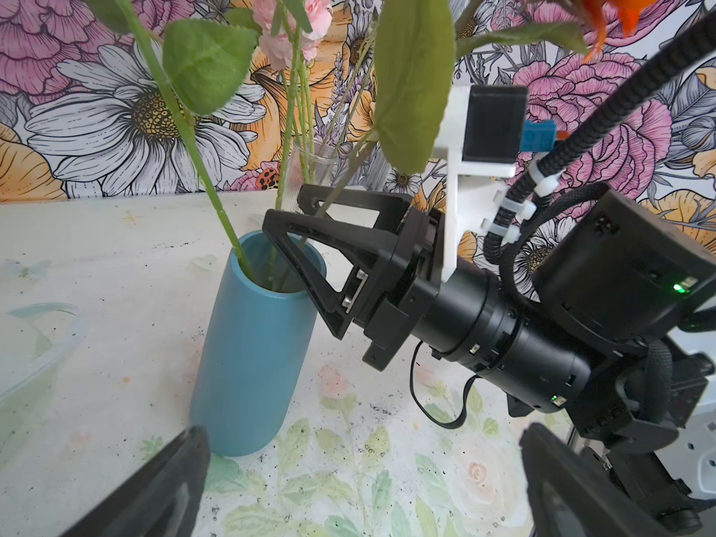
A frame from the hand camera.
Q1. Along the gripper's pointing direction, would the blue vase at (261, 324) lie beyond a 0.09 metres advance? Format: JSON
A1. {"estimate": true}

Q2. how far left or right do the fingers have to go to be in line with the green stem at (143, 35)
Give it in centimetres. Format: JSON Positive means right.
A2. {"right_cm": -9.3}

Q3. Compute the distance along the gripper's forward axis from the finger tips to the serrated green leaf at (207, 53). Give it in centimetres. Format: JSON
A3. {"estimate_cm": 9.6}

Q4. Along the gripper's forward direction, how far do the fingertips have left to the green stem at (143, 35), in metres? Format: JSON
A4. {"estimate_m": 0.102}

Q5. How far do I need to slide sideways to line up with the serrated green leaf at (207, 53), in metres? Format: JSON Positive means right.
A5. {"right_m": -0.064}

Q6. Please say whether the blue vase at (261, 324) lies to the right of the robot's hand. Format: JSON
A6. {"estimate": false}

